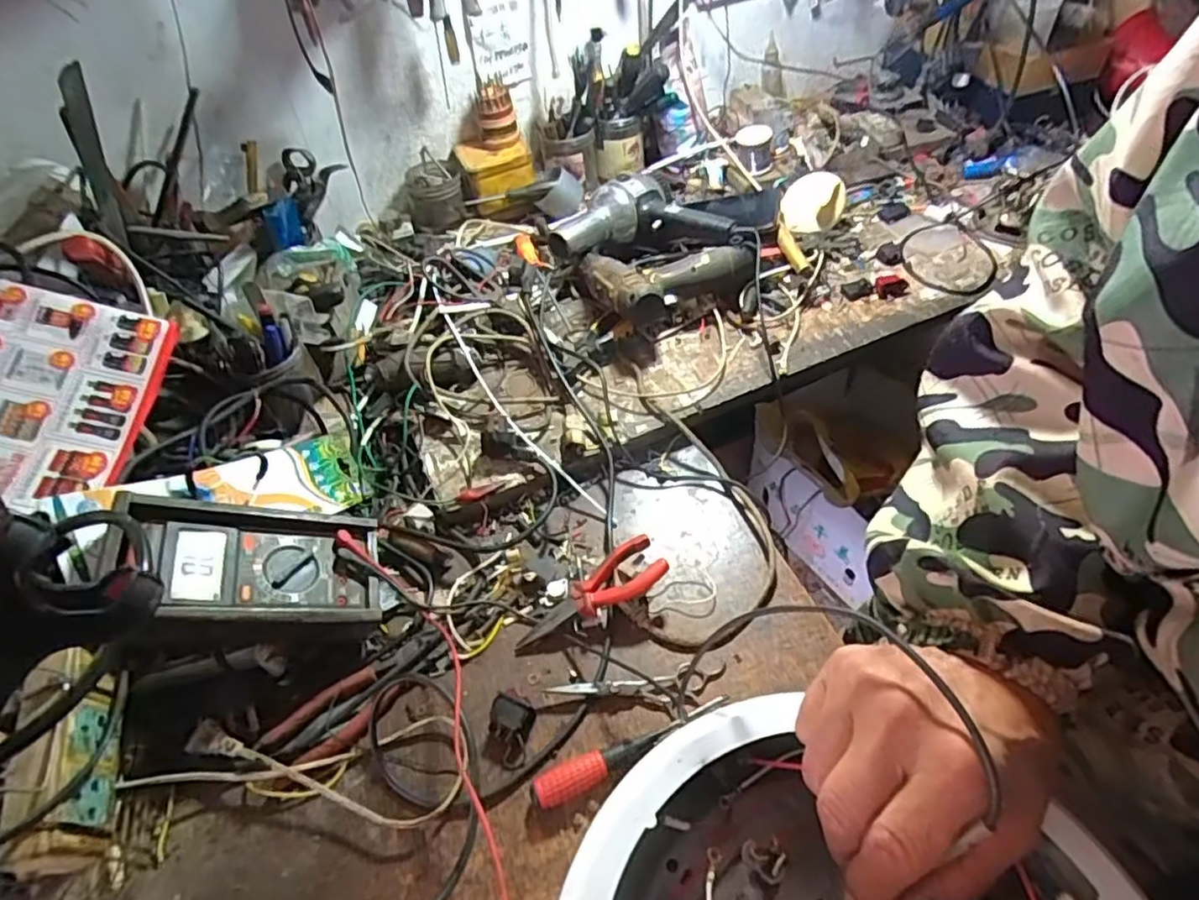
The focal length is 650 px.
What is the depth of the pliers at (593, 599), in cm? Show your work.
Edges: (518, 649), (647, 535)
True span across the view ≈ 15.1 cm
Span in pixels = √((647 - 518)² + (649 - 535)²) = 172 px
Depth = focal length · true span / span in pixels = 650 · 15.1 / 172 = 57.1 cm
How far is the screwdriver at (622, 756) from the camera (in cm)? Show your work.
Edges: (531, 799), (727, 702)
True span across the view ≈ 16.5 cm
Span in pixels = √((727 - 531)² + (799 - 702)²) = 219 px
Depth = focal length · true span / span in pixels = 650 · 16.5 / 219 = 49.0 cm
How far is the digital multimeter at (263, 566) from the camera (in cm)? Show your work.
Edges: (113, 507), (377, 537)
True span across the view ≈ 21.6 cm
Span in pixels = √((377 - 113)² + (537 - 507)²) = 266 px
Depth = focal length · true span / span in pixels = 650 · 21.6 / 266 = 52.8 cm
